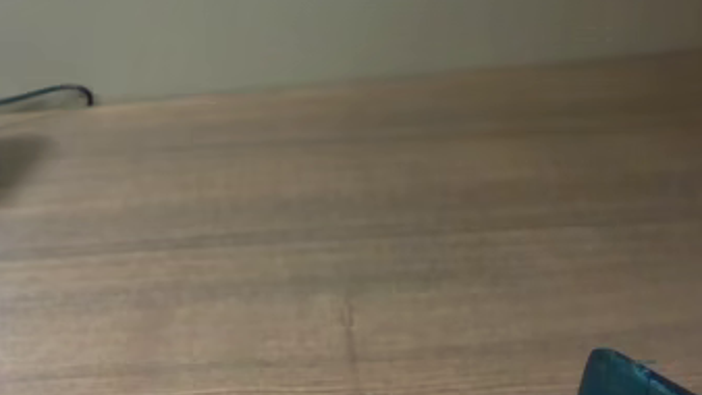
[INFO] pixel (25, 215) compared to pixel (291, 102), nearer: pixel (25, 215)
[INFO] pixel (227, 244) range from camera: 16.6 inches
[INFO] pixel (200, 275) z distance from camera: 15.6 inches
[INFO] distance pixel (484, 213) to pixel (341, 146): 5.1 inches
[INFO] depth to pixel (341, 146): 20.8 inches
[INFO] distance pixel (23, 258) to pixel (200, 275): 4.7 inches
